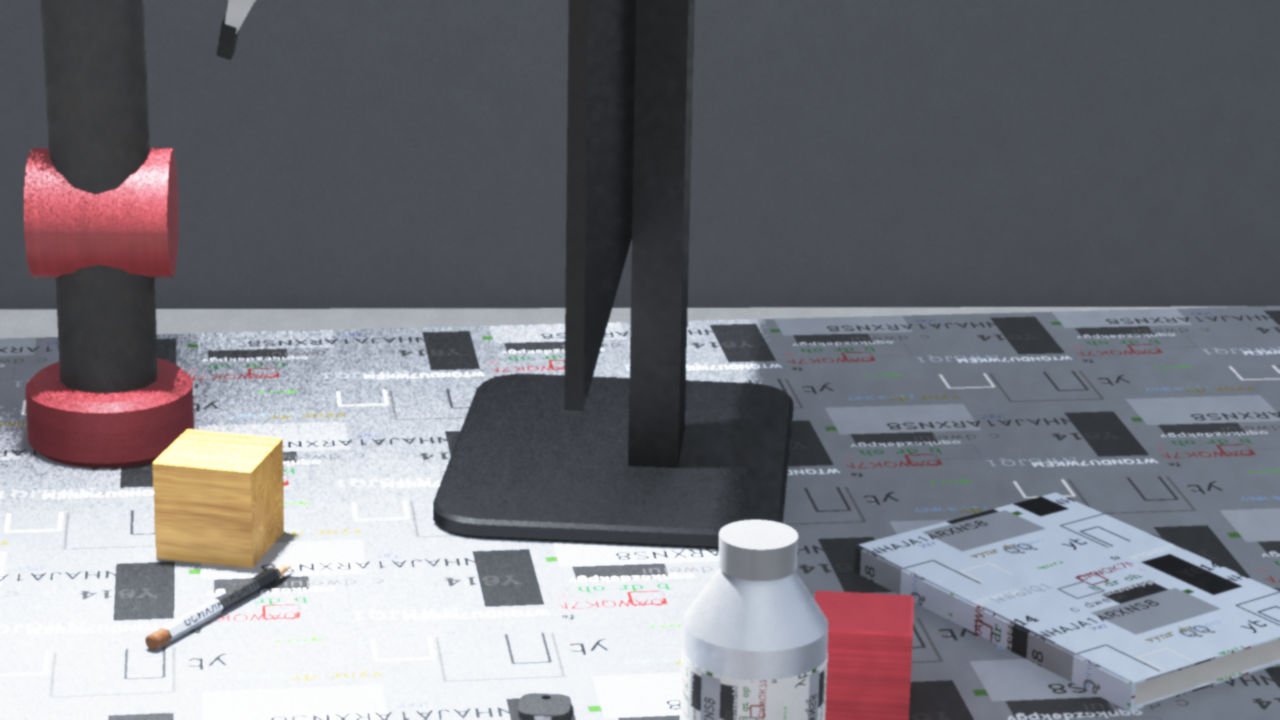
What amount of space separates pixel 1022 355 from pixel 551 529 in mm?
393

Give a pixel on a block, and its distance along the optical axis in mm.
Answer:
(868, 655), 1313 mm

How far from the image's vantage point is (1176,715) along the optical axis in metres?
1.337

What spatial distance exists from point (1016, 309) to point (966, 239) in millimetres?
117

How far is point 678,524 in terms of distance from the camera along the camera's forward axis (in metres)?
1.507

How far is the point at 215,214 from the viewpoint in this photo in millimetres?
4085

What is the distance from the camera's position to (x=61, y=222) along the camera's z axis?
1558 millimetres

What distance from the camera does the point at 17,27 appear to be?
13.092 feet

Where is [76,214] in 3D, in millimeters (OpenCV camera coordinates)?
(-278, -72, 1558)

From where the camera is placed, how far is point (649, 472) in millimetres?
1573

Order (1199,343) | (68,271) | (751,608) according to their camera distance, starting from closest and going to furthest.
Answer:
(751,608)
(68,271)
(1199,343)

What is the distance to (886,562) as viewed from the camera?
146.0 centimetres

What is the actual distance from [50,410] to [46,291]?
2.564 meters

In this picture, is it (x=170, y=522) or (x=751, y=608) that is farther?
(x=170, y=522)

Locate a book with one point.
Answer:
(1085, 598)

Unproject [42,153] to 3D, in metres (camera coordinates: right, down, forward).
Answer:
(-0.298, -0.103, 1.576)

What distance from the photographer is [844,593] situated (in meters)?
1.347

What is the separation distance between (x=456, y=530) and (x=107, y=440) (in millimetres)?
197

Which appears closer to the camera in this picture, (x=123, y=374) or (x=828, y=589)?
(x=828, y=589)
